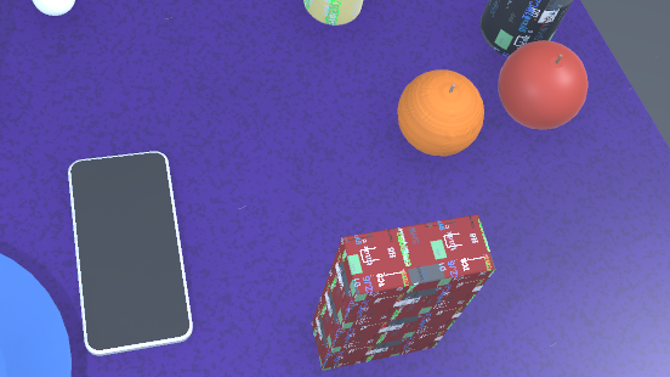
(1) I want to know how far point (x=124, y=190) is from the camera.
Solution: Point (x=124, y=190) sits about 716 mm away.
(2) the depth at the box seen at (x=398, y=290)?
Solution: 545 mm, roughly.
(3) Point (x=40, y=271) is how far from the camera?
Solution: Maybe 687 mm.
